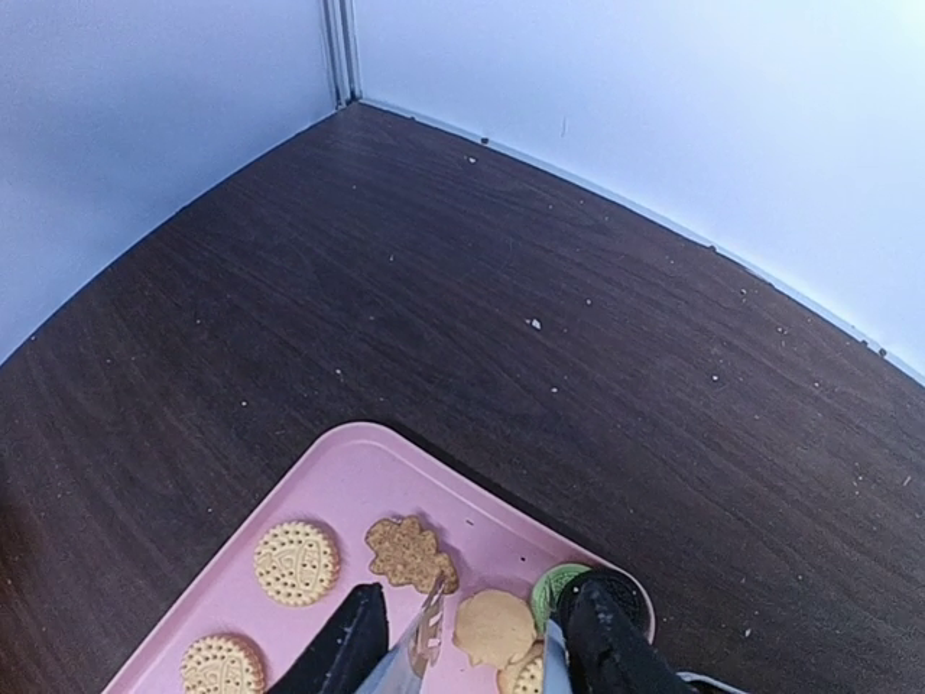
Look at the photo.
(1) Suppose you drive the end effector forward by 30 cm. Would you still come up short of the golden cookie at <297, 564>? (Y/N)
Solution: N
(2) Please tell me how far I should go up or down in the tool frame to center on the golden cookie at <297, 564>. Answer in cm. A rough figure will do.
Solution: Move 12 cm down.
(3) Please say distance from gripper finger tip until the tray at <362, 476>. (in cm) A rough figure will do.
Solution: The tray is 20 cm away.
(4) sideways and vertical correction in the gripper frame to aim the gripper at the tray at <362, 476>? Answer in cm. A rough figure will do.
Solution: Go 7 cm to the left and 9 cm down.
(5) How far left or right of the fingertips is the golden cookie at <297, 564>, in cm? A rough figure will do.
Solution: Around 9 cm to the left.
